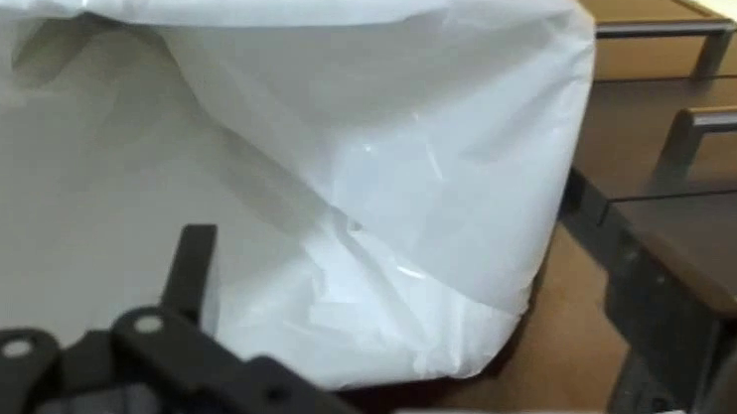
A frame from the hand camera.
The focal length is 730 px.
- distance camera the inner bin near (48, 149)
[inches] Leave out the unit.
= 19.9
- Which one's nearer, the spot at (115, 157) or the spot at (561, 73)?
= spot at (561, 73)
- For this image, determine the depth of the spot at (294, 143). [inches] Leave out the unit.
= 20.2
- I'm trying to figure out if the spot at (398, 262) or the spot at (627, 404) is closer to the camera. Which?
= spot at (627, 404)
